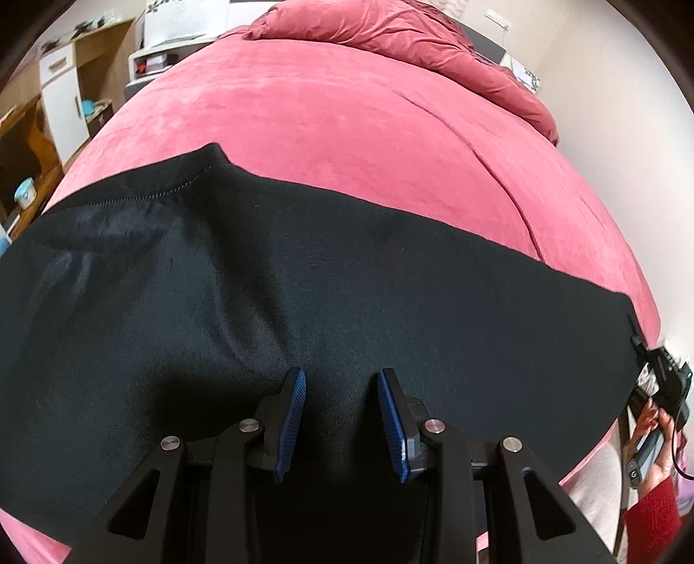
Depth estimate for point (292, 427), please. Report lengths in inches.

3.3

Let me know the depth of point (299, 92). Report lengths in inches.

11.6

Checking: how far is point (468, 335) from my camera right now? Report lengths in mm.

148

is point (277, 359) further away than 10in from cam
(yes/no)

No

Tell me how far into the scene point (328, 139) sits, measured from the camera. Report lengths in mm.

234

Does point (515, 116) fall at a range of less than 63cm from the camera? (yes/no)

No

